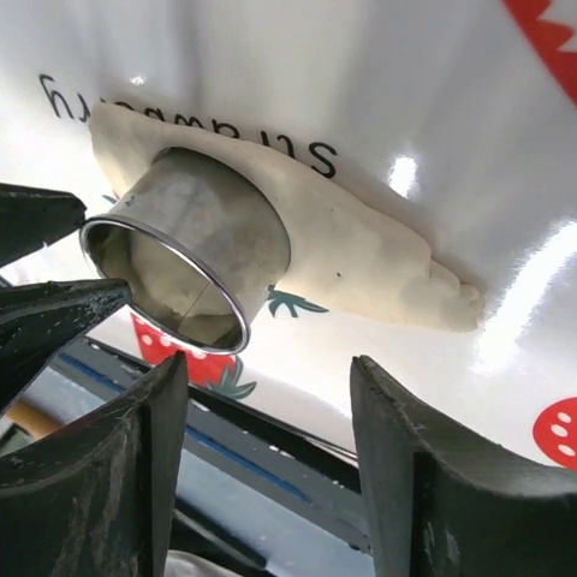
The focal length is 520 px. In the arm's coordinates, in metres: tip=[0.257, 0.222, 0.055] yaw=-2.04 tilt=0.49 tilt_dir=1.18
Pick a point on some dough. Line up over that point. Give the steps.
Dough: pixel (367, 271)
Going straight down, the gripper lands at: (323, 280)
Gap right in the picture: about 0.014 m
Gap up in the picture: about 0.013 m
Picture right, in the arm's axes = (cos(yaw), sin(yaw)) = (cos(-2.04), sin(-2.04)) = (-0.452, -0.892)
Picture up, in the arm's axes = (-sin(yaw), cos(yaw)) = (0.892, -0.452)
Move = gap right * picture right + gap up * picture up = 0.014 * (-0.452, -0.892) + 0.013 * (0.892, -0.452) = (0.005, -0.018) m
Goal = tip + move = (0.257, 0.222) + (0.005, -0.018) = (0.262, 0.204) m
Length of the move = sqrt(0.005^2 + (-0.018)^2) = 0.019 m
Lined up already (within 0.02 m)? 0.019 < 0.02, so yes
